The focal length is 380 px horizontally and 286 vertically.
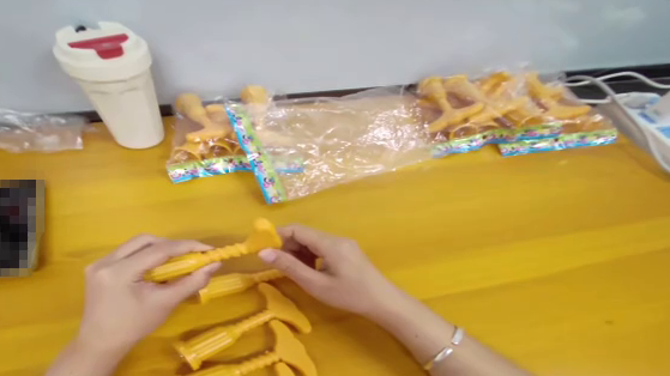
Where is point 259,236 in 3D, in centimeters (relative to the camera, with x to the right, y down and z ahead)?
(-5.6, 4.8, 27.5)

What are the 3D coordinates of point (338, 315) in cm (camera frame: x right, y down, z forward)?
(0.5, 16.0, 33.9)

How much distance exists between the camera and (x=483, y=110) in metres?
0.571

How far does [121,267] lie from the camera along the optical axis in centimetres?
23.7

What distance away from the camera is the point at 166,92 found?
52.7cm

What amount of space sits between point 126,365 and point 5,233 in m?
0.270

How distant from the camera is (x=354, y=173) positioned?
48.4cm

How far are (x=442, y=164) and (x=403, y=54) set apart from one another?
79.3cm

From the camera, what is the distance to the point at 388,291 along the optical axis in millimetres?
290

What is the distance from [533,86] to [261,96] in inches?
15.12

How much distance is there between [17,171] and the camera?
437 mm

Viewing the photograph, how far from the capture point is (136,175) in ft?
1.520

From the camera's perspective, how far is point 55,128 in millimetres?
485

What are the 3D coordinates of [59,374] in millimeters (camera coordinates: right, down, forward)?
(-186, 162, 203)

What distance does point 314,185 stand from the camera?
0.462 metres

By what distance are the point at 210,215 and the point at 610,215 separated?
18.42 inches

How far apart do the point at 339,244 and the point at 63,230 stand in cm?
31.3
